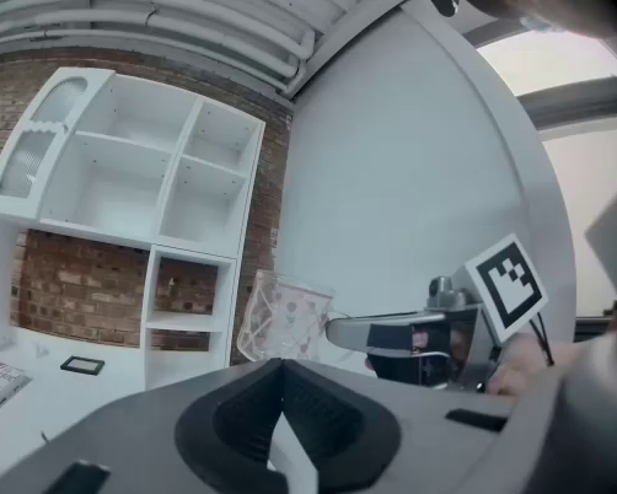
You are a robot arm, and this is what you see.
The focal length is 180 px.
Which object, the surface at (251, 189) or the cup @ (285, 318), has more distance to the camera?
The surface at (251, 189).

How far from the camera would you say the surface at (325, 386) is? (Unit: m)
0.070 metres.

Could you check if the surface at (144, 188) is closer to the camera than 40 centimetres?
No.

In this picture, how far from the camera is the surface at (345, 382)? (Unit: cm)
7.1 centimetres.

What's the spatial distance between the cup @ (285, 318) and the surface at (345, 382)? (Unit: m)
0.091 metres.

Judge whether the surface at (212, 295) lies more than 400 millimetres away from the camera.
Yes.

